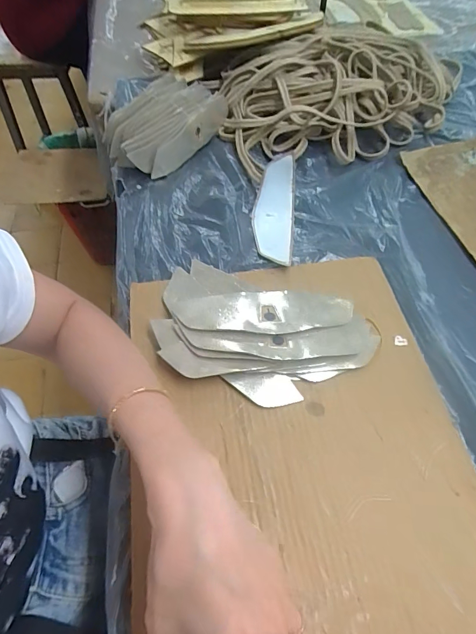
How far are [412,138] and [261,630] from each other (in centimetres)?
60.7

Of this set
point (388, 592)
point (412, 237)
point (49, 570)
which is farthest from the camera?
point (412, 237)

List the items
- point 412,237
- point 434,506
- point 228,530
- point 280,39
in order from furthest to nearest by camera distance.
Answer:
1. point 280,39
2. point 412,237
3. point 434,506
4. point 228,530

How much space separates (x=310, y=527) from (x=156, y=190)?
43.7 centimetres

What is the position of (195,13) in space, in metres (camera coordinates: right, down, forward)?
(-0.071, -0.508, 0.642)

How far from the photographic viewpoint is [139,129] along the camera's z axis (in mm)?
503

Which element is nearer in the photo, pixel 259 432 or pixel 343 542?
pixel 343 542

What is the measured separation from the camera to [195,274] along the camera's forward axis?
16.89 inches

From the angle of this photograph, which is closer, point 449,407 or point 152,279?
point 449,407

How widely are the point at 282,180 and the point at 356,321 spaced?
0.705 feet

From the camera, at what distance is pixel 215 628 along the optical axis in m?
0.195

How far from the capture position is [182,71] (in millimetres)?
663

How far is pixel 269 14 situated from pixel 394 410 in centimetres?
61.7

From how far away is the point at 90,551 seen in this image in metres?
0.369

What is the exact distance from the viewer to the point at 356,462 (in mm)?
330

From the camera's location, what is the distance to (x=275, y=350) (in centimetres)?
36.2

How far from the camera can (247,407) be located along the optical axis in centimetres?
35.6

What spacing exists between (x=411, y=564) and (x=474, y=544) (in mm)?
53

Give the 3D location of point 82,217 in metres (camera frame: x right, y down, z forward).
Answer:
(-0.477, -0.307, 1.179)

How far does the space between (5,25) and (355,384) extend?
141.9 cm

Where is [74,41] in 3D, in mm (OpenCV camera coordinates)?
(-493, -831, 1158)

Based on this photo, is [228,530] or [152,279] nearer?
[228,530]

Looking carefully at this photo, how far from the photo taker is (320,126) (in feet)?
1.776
